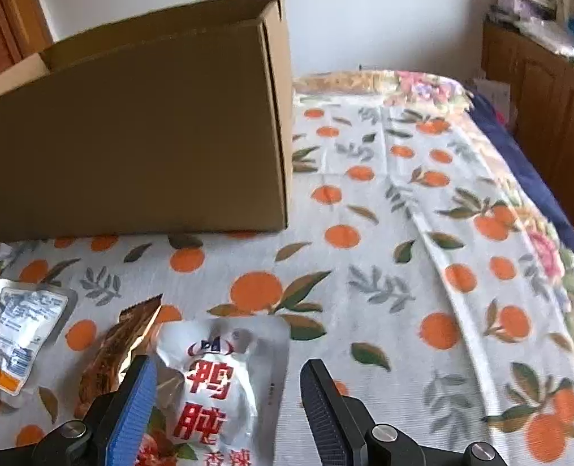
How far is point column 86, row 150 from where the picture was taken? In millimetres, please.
about 167 millimetres
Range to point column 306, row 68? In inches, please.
about 72.6 inches
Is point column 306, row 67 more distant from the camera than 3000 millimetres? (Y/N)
N
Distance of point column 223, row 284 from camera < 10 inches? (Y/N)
Y
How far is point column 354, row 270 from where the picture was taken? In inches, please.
about 7.3 inches
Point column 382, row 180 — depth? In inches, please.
about 9.7 inches
